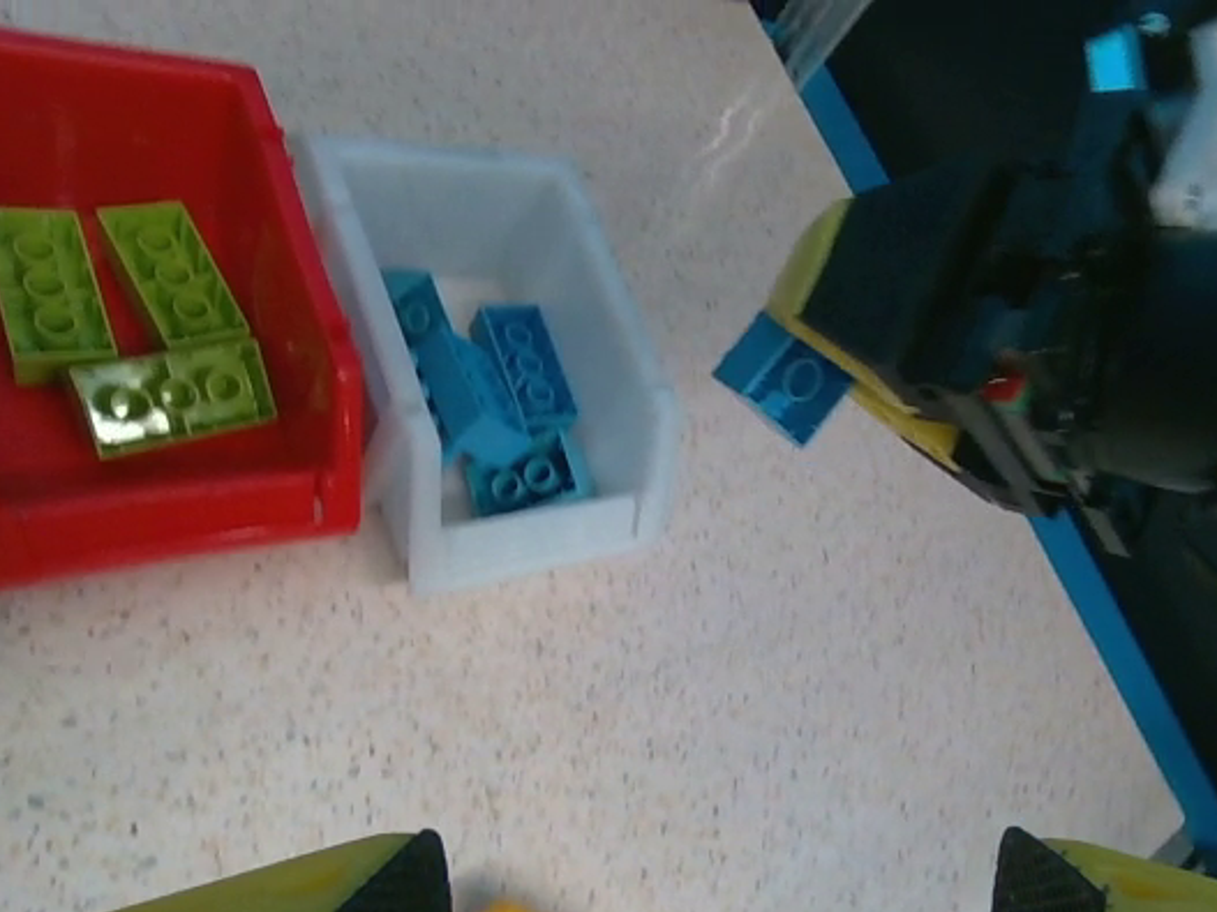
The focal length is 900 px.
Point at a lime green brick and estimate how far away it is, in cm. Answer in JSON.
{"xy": [169, 398], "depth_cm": 33.2}
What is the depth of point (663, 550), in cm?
45.7
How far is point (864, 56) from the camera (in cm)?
74.0
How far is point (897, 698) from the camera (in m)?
0.50
